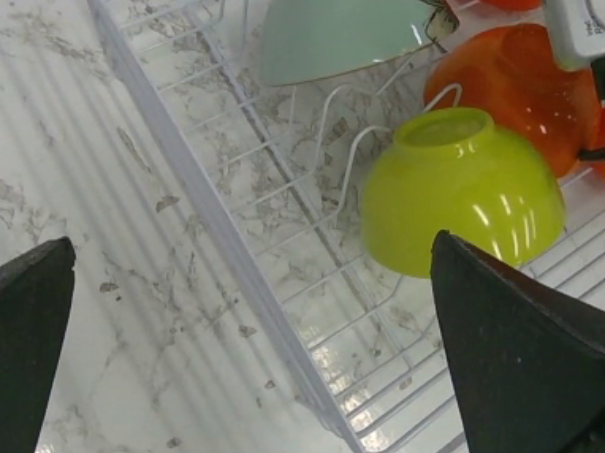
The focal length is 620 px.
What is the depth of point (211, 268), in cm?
37.9
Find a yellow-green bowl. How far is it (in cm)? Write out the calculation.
Position in the image: (458, 175)
Edge pixels: (361, 202), (553, 177)
Span in pixels = √((553 - 361)² + (202 - 177)²) = 194 px
True span ≈ 10.0 cm
Depth = focal length × true span / span in pixels = 620 × 10.0 / 194 = 32.0 cm
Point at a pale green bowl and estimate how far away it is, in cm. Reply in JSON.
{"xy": [352, 5], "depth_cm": 32.1}
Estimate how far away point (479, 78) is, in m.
0.388
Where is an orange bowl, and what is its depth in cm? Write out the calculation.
Position in the image: (507, 72)
Edge pixels: (457, 48), (596, 128)
Span in pixels = √((596 - 457)² + (128 - 48)²) = 160 px
True span ≈ 10.0 cm
Depth = focal length × true span / span in pixels = 620 × 10.0 / 160 = 38.8 cm
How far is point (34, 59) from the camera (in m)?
0.399
